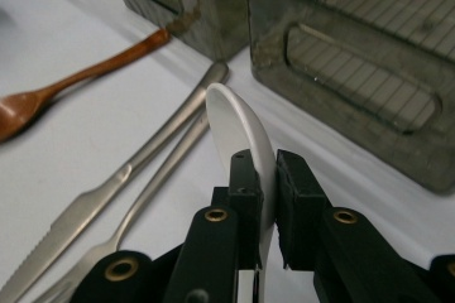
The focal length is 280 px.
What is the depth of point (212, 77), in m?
0.211
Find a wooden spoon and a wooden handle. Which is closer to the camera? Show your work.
Wooden spoon: at (0, 118), depth ≈ 20.9 cm
Wooden handle: at (159, 37), depth ≈ 24.1 cm
Compare the depths: 20.9 < 24.1
Closer: wooden spoon
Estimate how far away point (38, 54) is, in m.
0.262
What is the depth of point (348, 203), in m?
0.157
